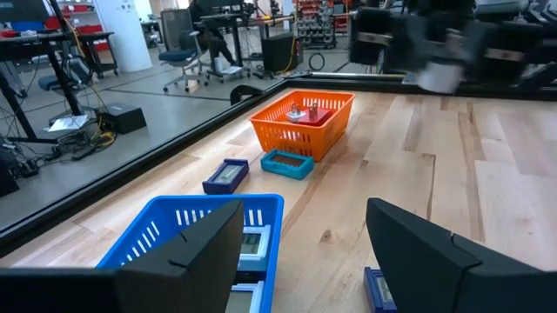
Question: Right or left: which way to slide the gripper toward the blue basket at (171, 212)?
Answer: Should be left.

Question: From the camera, how far is the orange basket at (300, 139)? (in inches)
Answer: It's about 14.7 in away.

Question: Is the orange basket at (300, 139) within 0.9 in of the gripper's line of approach?
Answer: No.

